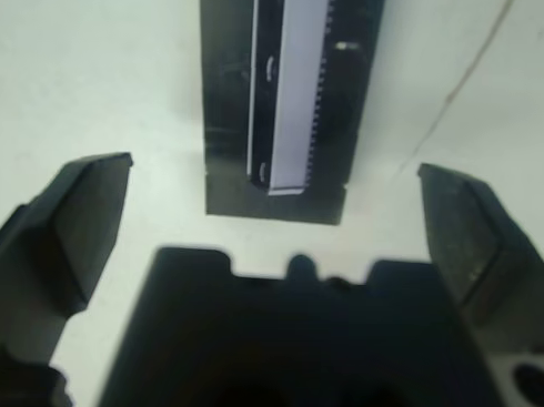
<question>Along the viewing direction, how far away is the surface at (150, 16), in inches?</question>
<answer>The camera is 4.7 in from the surface at (150, 16).</answer>
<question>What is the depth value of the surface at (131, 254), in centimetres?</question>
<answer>The camera is 17.9 cm from the surface at (131, 254).</answer>
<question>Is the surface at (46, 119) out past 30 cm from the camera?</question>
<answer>no</answer>
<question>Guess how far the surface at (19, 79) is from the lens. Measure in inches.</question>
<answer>5.3 in from the camera.</answer>
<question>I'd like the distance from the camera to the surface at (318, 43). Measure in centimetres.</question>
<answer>I'd estimate 9.9 cm.</answer>
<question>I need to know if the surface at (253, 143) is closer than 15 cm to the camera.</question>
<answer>yes</answer>
